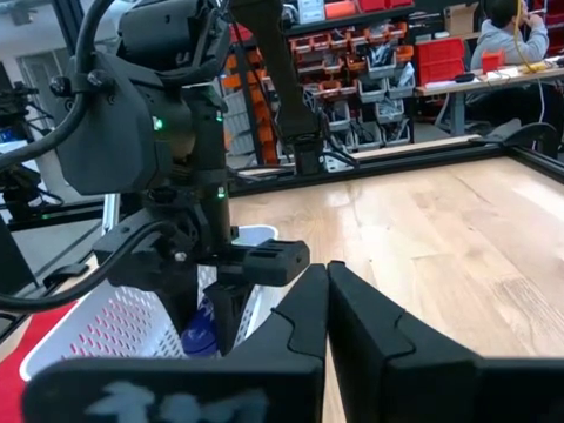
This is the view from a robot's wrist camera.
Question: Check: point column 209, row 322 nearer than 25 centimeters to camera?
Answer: No

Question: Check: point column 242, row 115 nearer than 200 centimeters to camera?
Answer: No

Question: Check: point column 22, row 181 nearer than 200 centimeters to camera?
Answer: Yes

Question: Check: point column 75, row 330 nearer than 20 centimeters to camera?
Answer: No

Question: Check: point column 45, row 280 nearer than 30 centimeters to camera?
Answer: No

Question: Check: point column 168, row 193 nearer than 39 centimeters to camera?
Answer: Yes

